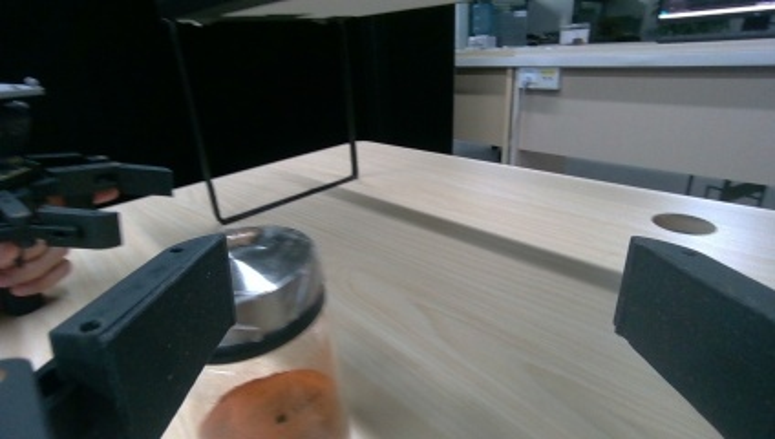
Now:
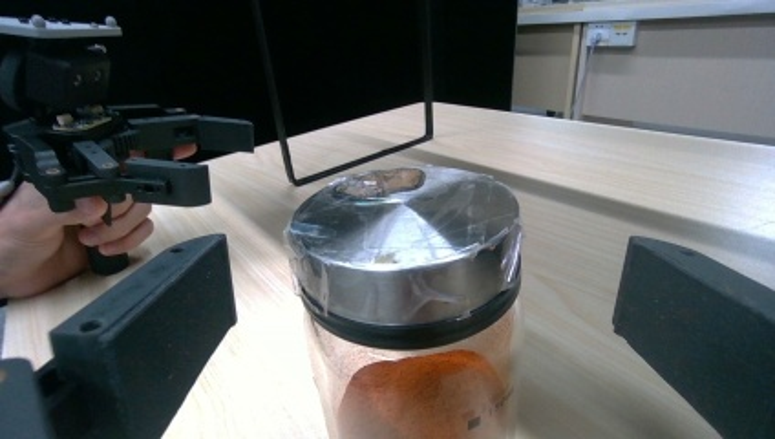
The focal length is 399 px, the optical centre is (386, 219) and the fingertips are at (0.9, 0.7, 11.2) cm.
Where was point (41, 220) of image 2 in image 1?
out of view
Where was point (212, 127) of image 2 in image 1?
[133, 174]
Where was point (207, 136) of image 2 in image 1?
[127, 182]
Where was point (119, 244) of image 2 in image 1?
[34, 284]
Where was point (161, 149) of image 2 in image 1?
[81, 194]
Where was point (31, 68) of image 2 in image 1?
out of view
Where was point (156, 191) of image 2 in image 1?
[67, 236]
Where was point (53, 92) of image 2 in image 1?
out of view
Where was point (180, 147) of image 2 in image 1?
[100, 192]
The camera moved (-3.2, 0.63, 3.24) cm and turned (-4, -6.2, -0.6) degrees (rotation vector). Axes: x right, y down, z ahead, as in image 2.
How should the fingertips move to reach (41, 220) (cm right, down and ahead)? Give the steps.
Same point in image 1: out of view, so can't triangulate
Depth: about 19.8 cm
Right of the camera: about -17.3 cm
Down from the camera: about 0.0 cm
Offset = (right, down, depth) - fingertips = (-17.3, 0.0, 19.8) - (0.9, 0.7, 11.2) = (-18.2, -0.7, 8.6) cm
Would the fingertips close on that exact spot? no
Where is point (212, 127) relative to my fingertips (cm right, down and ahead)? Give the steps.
Same point in image 1: (133, 174)
Lens distortion: small, but the shift is too small to rely on once the turn is undone
Depth: about 23.4 cm
Right of the camera = (x - centre x) * depth / focal length = (212 - 386) * 23.4 / 399 = -10.2 cm
Down from the camera = (y - centre y) * depth / focal length = (127 - 219) * 23.4 / 399 = -5.4 cm
Offset = (right, down, depth) - fingertips = (-10.2, -5.4, 23.4) - (0.9, 0.7, 11.2) = (-11.1, -6.1, 12.2) cm
Would the fingertips close on that exact spot? no
